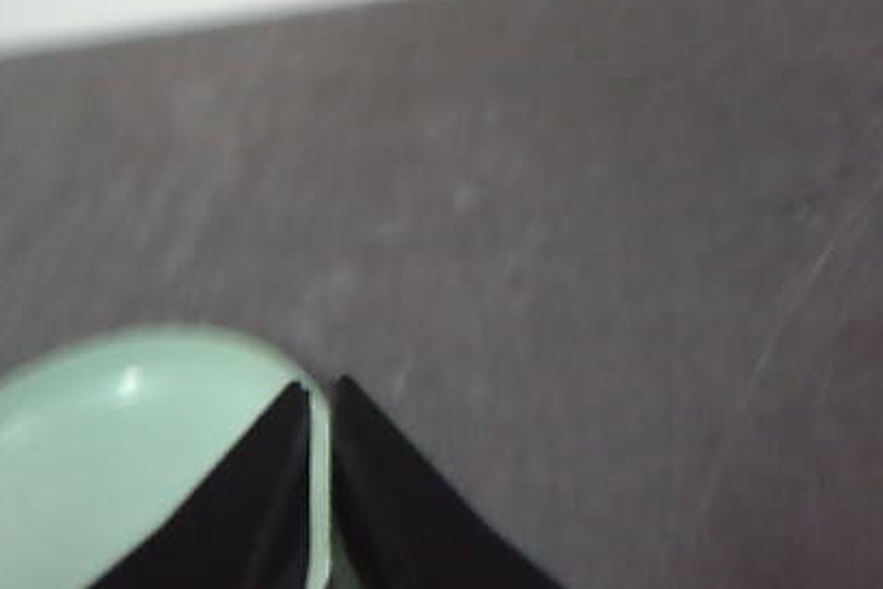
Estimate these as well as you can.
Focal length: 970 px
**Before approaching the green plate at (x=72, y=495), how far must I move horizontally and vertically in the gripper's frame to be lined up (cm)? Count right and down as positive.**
-10.5, 20.7

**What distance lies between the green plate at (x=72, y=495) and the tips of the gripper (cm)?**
33.2

